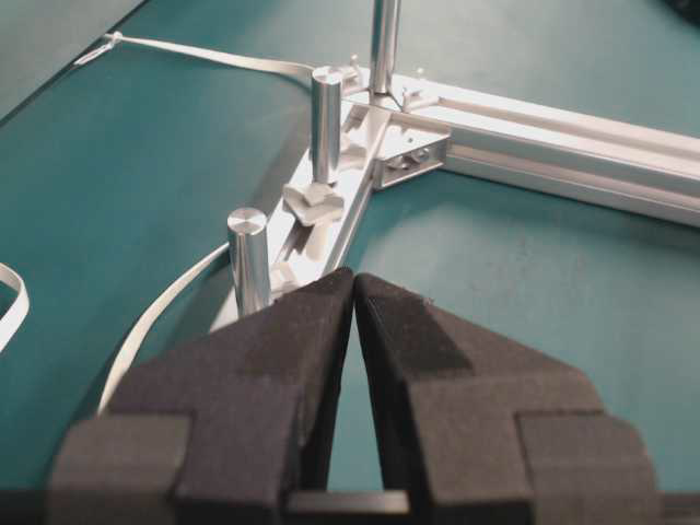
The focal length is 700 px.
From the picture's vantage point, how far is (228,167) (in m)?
0.34

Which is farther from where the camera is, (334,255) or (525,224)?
(525,224)

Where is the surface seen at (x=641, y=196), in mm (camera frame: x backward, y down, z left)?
(-327, -29, -143)

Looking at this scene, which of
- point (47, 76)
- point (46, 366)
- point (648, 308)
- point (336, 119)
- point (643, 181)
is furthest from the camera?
point (47, 76)

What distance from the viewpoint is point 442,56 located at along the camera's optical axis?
422 mm

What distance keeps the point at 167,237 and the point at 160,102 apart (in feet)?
0.34

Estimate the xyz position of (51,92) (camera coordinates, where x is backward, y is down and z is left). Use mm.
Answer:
(-378, -90, 156)

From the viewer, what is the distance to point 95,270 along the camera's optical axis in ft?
0.97

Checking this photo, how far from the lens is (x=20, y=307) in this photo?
270 millimetres

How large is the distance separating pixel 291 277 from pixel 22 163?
17.0 cm

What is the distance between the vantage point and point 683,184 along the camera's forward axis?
1.043 feet

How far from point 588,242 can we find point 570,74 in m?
0.14

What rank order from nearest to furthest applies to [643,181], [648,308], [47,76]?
[648,308]
[643,181]
[47,76]

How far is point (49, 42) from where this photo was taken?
38.4cm

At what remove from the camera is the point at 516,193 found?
341 mm

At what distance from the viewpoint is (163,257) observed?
0.991 feet

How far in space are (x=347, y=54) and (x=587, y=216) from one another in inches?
6.87

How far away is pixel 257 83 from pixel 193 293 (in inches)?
11.07

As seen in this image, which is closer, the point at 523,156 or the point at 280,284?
the point at 280,284

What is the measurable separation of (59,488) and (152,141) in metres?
0.29

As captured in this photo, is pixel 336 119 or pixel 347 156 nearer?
pixel 336 119

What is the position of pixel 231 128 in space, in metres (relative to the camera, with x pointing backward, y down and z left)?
(-0.365, -0.068, 0.056)

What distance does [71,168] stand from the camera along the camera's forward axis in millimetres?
337
